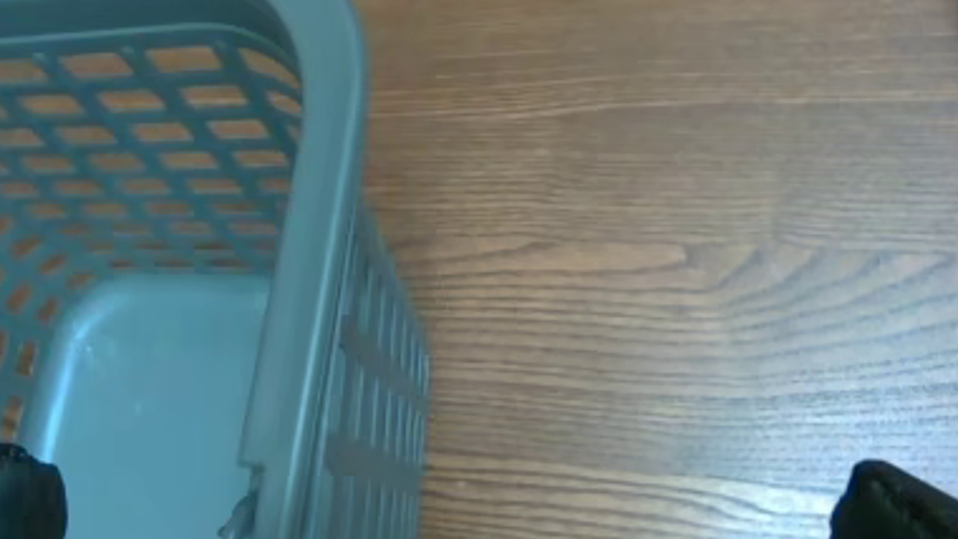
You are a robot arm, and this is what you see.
The gap from the gripper tips to the grey basket at <1, 227> is around 39.5 cm.
